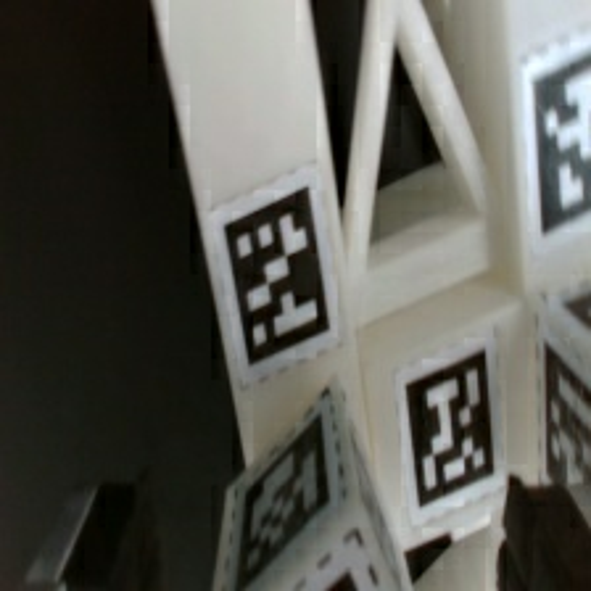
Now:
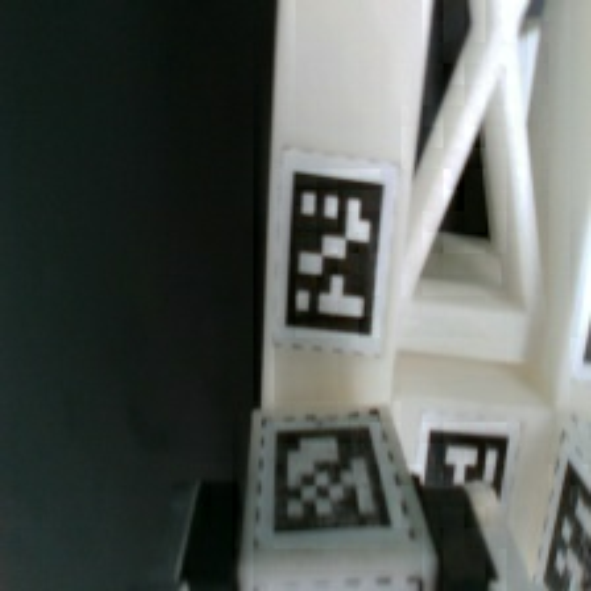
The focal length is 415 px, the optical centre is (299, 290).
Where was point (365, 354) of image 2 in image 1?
[328, 349]
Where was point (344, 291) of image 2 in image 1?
[295, 303]
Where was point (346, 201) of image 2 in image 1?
[278, 222]
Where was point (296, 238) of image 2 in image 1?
[241, 283]
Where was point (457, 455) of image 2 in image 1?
[438, 394]
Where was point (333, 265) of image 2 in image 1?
[280, 286]
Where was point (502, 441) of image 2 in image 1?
[479, 357]
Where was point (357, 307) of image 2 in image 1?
[311, 310]
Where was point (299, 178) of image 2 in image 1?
[230, 228]
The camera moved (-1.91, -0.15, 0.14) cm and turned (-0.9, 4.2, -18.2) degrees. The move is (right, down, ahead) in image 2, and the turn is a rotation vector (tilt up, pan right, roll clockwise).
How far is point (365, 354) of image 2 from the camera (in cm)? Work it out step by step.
Same point in image 1: (328, 349)
Lens distortion: small, but non-square pixels can throw off triangulation
Depth by eye ≈ 10.0 cm
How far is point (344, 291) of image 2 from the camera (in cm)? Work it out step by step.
Same point in image 1: (295, 303)
Lens distortion: small
Without the rotation = (295, 303) rotated by (0.9, -4.2, 18.2) degrees = (262, 290)
Shift in x = 262 − 344 = -82 px
Pixels from centre = 262 − 299 = -37 px
Depth = (focal length × move right − pixels from centre × move ahead) / shift = (415 × (-1.91) − (-37) × 0.14) / (-82) = (-792.65 − (-5.18)) / (-82) = -787.47 / (-82) = 9.6 cm
